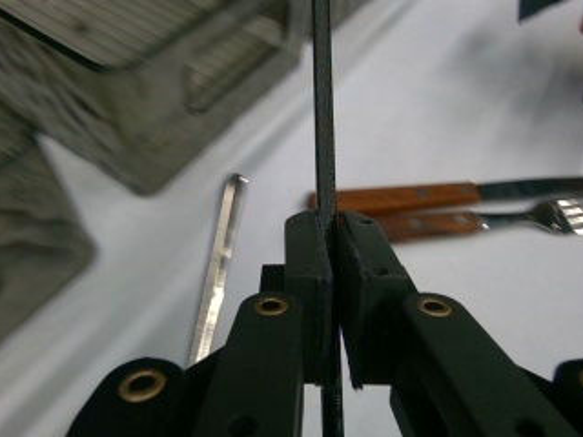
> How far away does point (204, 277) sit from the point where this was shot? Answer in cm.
It's 18.1 cm away.
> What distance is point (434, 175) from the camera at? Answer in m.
I'd estimate 0.234 m.
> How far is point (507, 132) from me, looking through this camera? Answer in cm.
26.5 cm or so.
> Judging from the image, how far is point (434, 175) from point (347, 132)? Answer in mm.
Roughly 59 mm.
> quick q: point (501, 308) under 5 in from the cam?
no
